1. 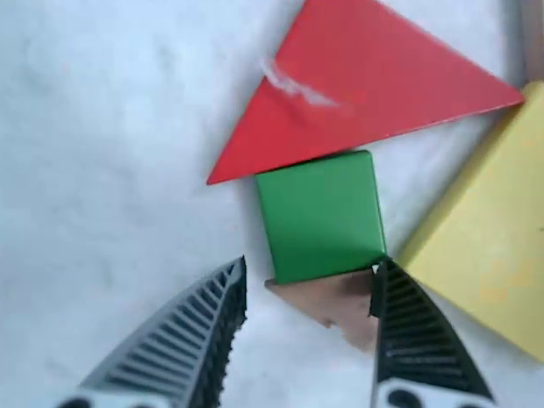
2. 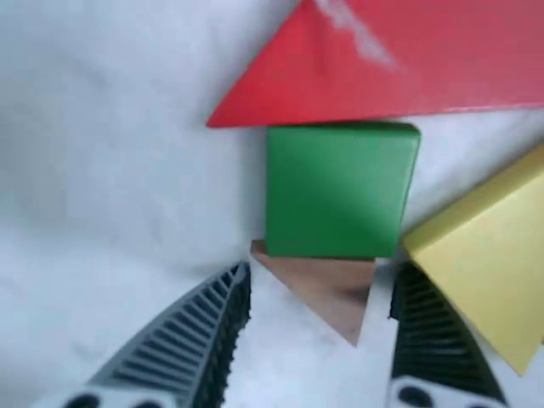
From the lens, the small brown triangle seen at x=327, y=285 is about 12 cm away.
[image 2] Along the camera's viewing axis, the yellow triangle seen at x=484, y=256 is 11 cm out.
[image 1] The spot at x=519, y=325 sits 13 cm from the camera.
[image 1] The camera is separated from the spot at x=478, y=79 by 11 cm.
